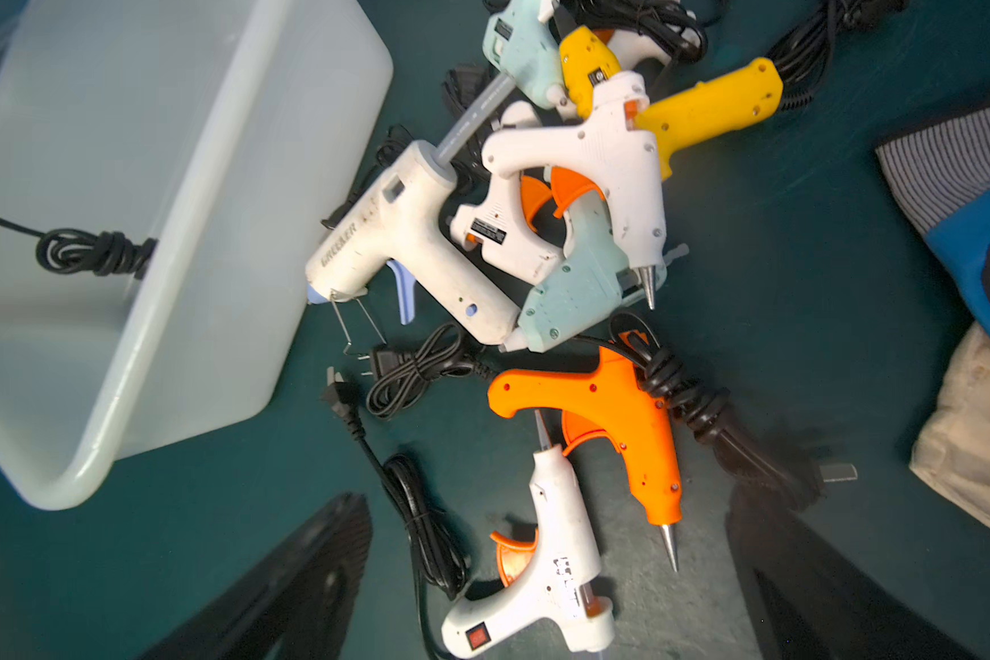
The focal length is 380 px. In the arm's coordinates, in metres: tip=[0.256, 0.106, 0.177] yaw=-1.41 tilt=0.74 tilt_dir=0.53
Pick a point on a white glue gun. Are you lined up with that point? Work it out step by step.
White glue gun: at (547, 590)
Going straight down, the gripper lands at: (619, 443)
Offset right in the image ≈ -0.047 m
Offset up in the image ≈ -0.082 m
Image right, in the arm's axes = (cos(yaw), sin(yaw)) = (cos(-1.41), sin(-1.41)) = (0.160, -0.987)
Image up, in the arm's axes = (-sin(yaw), cos(yaw)) = (0.987, 0.160)
Move = offset right * image right + offset up * image up = -0.047 * (0.160, -0.987) + (-0.082) * (0.987, 0.160) = (-0.088, 0.033) m
Goal = tip + move = (0.256, 0.106) + (-0.088, 0.033) = (0.168, 0.139) m
Distance to move = sqrt((-0.088)^2 + 0.033^2) = 0.094 m
Lined up (within 0.02 m)? 0.094 >= 0.02, so no
